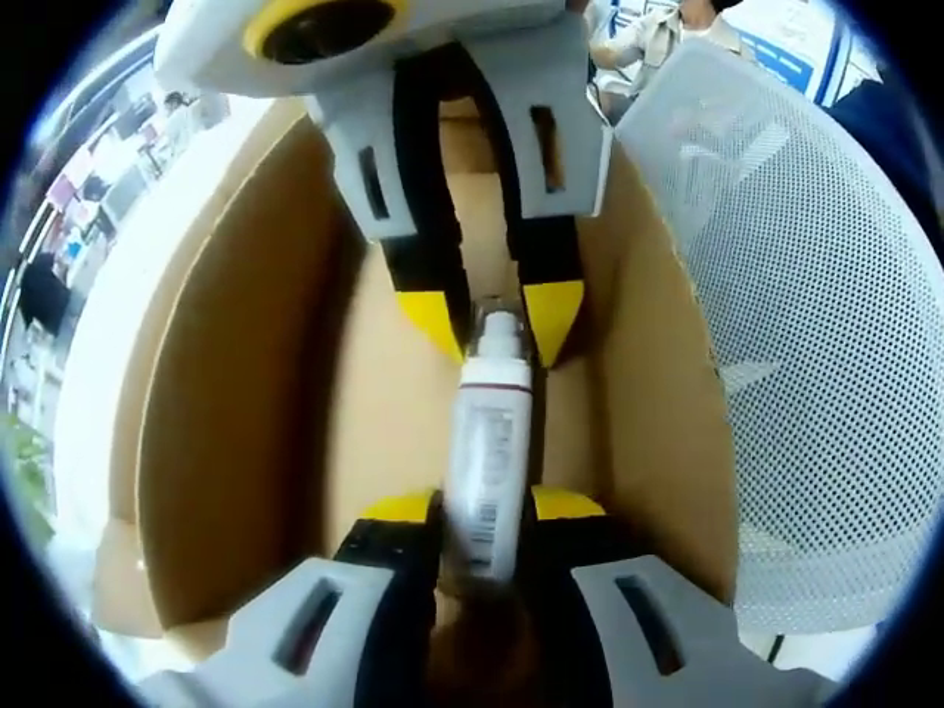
Assess: is the white bottle too wide for a finger spread of 4 centimetres? Return a boolean. Answer: false
Considering only horizontal position, should the cardboard box at 297,406 be moved right or left to be centred in the frame? Answer: right
Seen from the wrist camera, is moving the cardboard box at 297,406 toward the white bottle a move to the right or to the left? Answer: right
